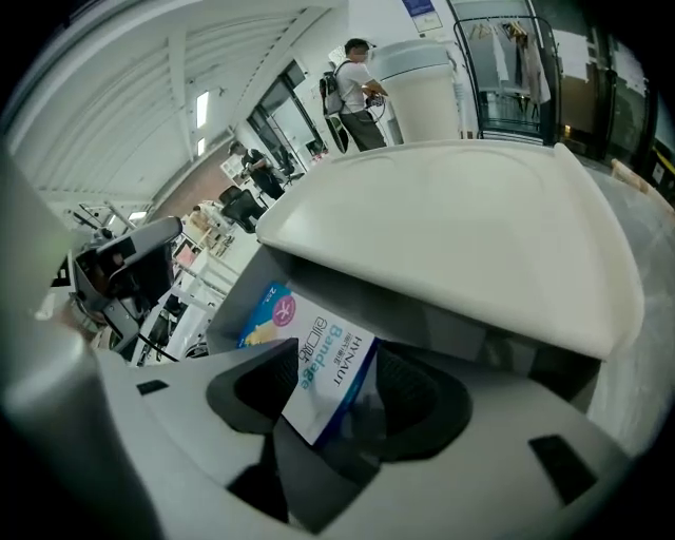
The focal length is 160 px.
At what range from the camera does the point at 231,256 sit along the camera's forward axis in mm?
3288

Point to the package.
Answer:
[315, 359]

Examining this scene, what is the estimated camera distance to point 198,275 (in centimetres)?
128.3

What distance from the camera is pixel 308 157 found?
126.28 inches

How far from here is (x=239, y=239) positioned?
3602mm

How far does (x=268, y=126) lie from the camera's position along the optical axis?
3.52 meters

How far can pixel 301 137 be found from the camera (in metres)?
3.29

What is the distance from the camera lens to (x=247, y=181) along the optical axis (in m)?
4.92

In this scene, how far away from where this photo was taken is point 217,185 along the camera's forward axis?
4292mm
